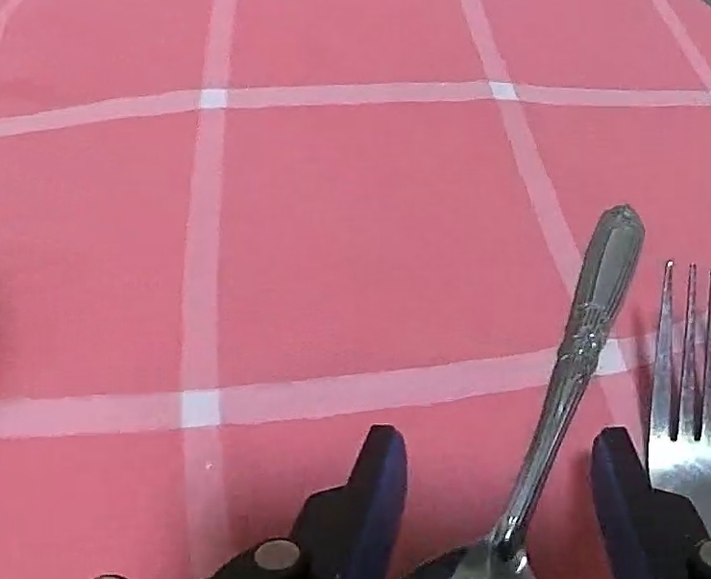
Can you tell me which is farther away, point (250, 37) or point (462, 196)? point (250, 37)
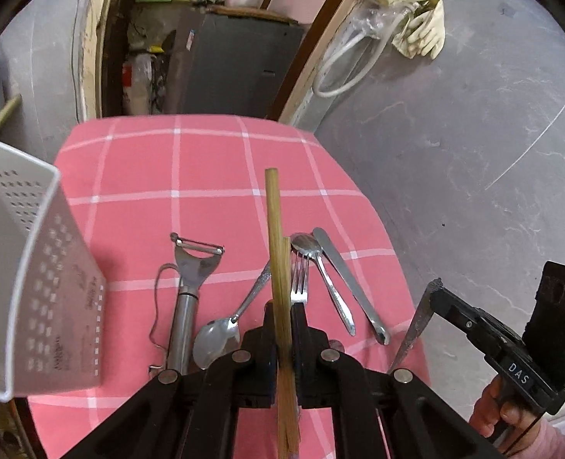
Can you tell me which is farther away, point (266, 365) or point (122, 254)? point (122, 254)
